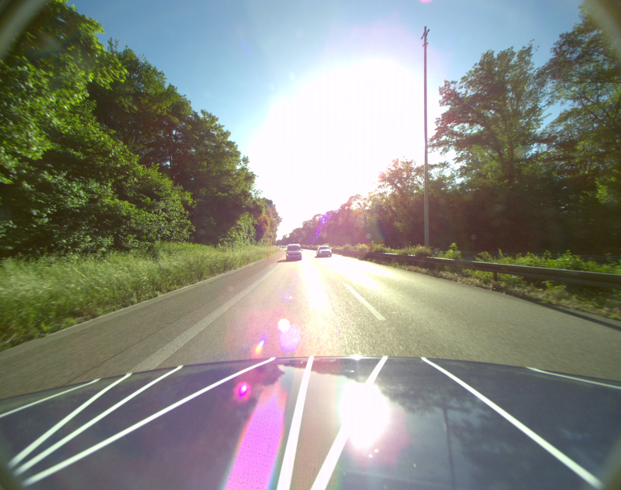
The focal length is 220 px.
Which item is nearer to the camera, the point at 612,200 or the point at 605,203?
the point at 612,200

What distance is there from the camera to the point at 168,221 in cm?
1437

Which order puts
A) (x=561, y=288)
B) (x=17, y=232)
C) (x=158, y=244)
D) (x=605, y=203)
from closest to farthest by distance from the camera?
(x=561, y=288), (x=17, y=232), (x=158, y=244), (x=605, y=203)

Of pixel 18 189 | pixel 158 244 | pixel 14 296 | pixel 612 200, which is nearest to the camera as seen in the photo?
pixel 14 296

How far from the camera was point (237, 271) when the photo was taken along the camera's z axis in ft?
49.2

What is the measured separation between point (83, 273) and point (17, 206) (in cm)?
351

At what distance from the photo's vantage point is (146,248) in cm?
1256

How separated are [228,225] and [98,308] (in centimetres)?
2146

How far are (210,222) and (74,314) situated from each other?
51.5ft

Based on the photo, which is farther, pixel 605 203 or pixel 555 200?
pixel 555 200

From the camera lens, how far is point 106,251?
380 inches

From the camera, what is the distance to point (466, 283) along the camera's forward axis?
826 cm

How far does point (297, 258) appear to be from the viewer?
23.6m

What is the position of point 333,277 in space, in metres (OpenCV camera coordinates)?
(1.11, 1.57, 11.35)

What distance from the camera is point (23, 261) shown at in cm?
693

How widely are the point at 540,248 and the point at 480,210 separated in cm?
766

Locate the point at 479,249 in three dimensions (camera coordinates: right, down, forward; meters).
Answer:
(22.47, 0.26, 29.19)

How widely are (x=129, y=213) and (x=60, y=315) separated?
6645mm

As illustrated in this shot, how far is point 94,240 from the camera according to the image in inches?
352

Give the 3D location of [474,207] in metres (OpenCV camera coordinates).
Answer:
(20.99, -5.16, 28.05)

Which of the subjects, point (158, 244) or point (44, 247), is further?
point (158, 244)

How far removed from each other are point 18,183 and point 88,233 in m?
2.34

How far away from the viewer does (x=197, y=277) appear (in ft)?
34.3
